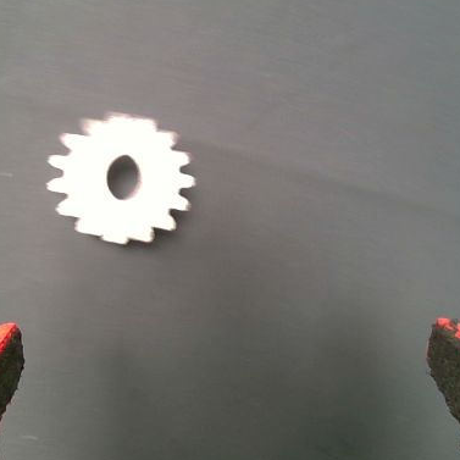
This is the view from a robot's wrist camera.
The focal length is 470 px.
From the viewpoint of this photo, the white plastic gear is 15 centimeters away.
